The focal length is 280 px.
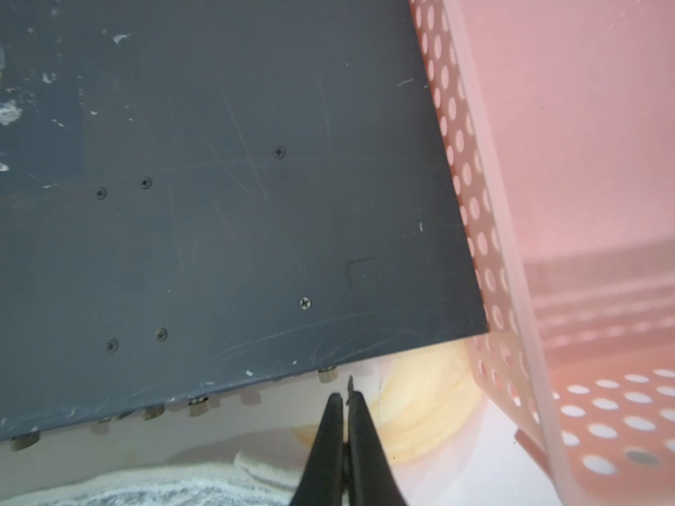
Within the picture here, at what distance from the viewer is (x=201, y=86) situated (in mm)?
152

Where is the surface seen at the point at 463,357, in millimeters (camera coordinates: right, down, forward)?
(76, 59, 169)

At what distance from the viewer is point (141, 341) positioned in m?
0.136

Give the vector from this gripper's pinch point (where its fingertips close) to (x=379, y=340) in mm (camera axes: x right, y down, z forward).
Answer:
(17, -12, 34)

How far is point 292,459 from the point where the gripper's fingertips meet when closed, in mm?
103

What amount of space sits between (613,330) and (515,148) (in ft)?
0.394

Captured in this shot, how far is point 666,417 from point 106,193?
10.78 inches

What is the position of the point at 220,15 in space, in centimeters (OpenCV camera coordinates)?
(-6.5, -12.2, 15.6)

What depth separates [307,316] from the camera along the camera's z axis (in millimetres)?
133

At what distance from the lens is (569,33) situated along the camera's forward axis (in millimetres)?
184

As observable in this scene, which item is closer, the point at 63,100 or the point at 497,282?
the point at 497,282

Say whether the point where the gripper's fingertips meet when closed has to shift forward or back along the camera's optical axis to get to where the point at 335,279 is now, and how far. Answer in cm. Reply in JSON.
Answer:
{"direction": "forward", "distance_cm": 3.9}

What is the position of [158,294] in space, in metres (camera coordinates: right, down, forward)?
(-0.087, 0.019, 0.139)

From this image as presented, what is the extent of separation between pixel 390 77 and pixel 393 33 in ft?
0.077

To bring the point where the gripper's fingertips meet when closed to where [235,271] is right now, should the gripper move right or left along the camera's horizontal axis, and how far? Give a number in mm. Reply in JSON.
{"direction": "left", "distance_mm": 52}

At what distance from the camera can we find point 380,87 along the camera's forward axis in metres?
0.143

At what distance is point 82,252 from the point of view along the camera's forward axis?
0.144 m

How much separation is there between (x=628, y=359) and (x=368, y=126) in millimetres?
199

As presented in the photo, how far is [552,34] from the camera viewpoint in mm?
184

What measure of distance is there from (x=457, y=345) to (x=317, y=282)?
0.320 ft

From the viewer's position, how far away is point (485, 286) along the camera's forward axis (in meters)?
0.125

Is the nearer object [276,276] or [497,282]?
[497,282]

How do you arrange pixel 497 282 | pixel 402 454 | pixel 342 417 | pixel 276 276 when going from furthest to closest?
pixel 402 454 → pixel 276 276 → pixel 497 282 → pixel 342 417

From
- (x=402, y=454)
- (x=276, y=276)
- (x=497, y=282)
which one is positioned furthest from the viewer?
(x=402, y=454)

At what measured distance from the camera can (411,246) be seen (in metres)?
0.133

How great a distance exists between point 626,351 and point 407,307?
0.497 ft
